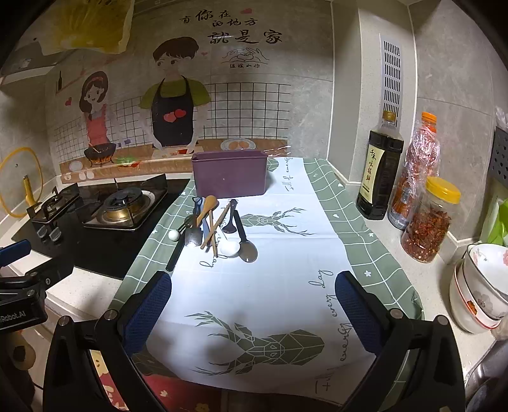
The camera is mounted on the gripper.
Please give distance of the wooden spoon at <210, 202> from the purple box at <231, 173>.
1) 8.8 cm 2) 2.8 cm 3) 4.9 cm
1) 8.8 cm
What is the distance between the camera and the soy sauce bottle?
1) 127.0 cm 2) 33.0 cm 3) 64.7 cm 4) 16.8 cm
2) 33.0 cm
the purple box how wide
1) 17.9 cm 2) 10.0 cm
1) 17.9 cm
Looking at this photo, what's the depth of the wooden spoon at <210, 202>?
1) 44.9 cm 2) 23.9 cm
1) 44.9 cm
